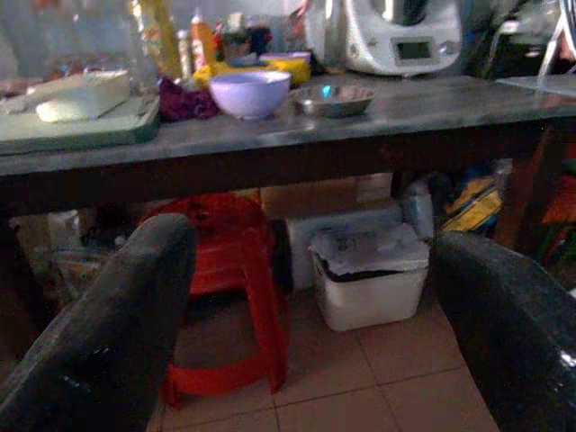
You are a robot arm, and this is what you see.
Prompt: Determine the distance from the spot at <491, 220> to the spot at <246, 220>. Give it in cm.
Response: Approximately 69.0 cm

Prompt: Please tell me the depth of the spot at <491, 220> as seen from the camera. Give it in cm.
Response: Approximately 101.6 cm

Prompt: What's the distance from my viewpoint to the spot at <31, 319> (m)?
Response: Approximately 0.647 m

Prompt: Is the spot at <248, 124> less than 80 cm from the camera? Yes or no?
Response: Yes

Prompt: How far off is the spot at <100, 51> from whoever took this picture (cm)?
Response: Approximately 98.3 cm

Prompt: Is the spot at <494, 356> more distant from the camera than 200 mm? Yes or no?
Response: No

